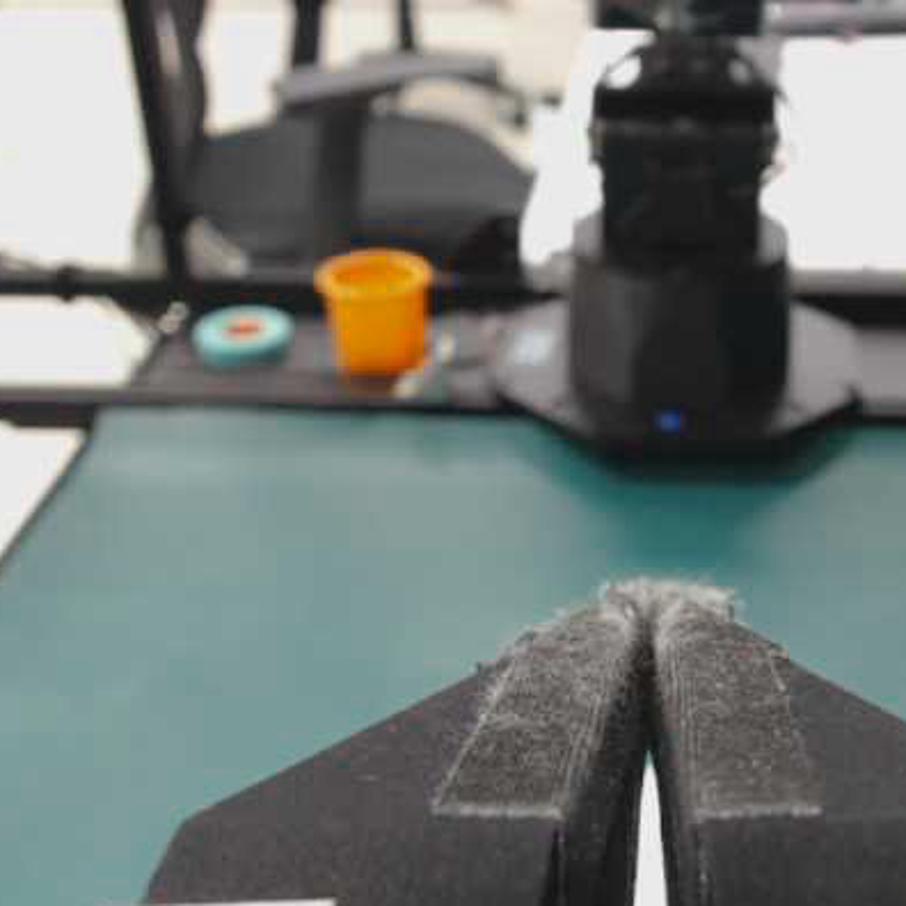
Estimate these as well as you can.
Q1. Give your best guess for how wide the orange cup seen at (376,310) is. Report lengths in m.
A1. 0.052

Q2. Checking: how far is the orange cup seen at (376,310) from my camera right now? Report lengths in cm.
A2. 76.5

